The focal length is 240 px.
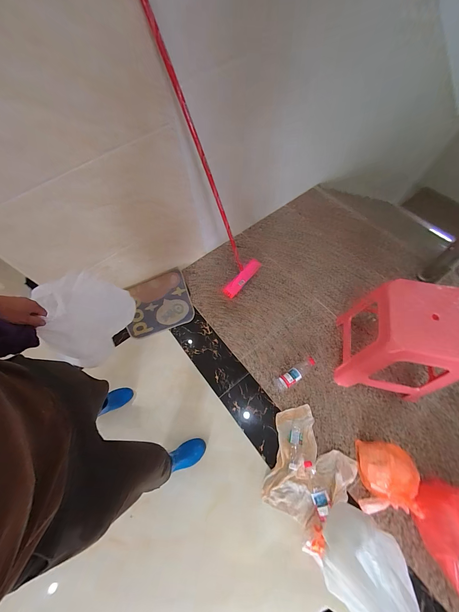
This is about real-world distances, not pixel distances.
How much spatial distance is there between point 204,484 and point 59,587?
0.601 meters

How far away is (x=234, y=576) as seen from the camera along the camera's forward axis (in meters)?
0.934

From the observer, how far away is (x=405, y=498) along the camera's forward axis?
87.2 cm

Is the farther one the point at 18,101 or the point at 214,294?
the point at 214,294

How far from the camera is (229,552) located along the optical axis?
98.5 cm

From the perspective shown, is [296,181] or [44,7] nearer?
[44,7]

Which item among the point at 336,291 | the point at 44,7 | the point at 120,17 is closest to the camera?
the point at 44,7

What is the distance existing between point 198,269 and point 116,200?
24.83 inches

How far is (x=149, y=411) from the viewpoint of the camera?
1.165m

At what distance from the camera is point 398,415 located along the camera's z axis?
1113 mm

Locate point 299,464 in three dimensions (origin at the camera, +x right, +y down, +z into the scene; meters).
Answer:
(0.293, 0.662, 1.010)

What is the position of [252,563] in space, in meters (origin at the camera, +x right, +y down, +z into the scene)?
(0.091, 0.997, 0.939)

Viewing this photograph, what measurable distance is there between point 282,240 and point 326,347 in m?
0.743

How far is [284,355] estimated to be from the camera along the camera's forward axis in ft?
4.153

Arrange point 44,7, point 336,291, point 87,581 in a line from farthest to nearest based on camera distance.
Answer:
1. point 336,291
2. point 87,581
3. point 44,7

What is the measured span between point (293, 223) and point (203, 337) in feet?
3.219

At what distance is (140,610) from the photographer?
0.867 meters

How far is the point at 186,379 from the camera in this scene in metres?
1.242

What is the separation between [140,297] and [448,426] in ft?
5.359

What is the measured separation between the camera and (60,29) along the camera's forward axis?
1.927ft

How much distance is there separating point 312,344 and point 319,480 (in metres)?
0.593

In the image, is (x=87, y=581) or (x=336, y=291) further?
(x=336, y=291)

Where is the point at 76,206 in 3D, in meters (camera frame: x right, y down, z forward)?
(-0.594, -0.386, 0.940)
